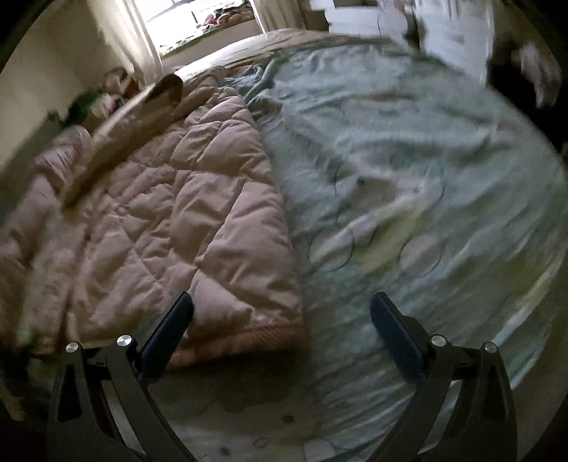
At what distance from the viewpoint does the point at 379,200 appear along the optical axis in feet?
0.520

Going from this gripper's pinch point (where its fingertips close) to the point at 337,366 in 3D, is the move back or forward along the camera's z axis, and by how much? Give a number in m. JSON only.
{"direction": "back", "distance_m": 0.020}

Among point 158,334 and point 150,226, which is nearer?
point 158,334

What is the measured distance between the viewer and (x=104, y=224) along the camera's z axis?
0.211 m

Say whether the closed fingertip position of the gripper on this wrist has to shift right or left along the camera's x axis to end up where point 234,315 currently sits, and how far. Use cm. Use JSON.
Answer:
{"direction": "left", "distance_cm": 2.7}

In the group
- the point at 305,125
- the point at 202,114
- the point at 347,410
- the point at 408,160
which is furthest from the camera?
the point at 202,114

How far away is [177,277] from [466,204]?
230 millimetres

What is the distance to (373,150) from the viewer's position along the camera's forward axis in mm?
188

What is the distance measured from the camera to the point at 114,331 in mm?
126

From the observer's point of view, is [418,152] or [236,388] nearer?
[236,388]

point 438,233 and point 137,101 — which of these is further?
point 137,101

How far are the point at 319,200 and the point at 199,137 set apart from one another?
16.3 centimetres

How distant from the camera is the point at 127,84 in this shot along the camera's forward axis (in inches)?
57.05

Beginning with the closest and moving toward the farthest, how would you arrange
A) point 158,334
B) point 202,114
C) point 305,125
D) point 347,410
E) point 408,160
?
point 158,334 → point 347,410 → point 408,160 → point 305,125 → point 202,114

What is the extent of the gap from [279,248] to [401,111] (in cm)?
23.6

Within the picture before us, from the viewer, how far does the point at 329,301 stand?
13.4 centimetres

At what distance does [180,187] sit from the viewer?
0.631 ft

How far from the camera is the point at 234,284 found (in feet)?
0.390

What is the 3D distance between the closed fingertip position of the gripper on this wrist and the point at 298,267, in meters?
0.029

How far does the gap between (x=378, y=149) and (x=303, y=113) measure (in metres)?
0.117

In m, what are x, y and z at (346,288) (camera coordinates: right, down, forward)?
(0.042, 0.036, 0.134)

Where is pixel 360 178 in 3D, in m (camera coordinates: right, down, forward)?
(0.067, -0.047, 0.174)

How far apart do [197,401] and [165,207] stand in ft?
0.553

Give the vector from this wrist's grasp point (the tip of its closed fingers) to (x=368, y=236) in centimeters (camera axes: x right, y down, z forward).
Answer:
(6.0, -3.4, 1.8)

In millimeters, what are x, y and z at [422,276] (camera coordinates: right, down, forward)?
(92, 28, 120)

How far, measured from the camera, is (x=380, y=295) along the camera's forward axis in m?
0.099

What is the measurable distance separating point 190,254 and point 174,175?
0.113m
